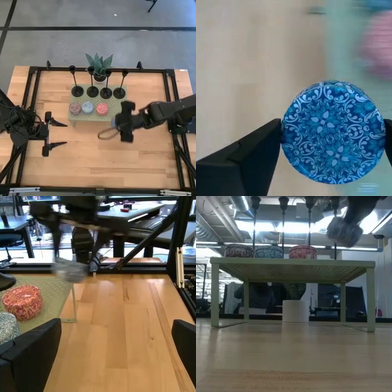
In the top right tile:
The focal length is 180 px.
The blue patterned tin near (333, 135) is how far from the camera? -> 3.8 inches
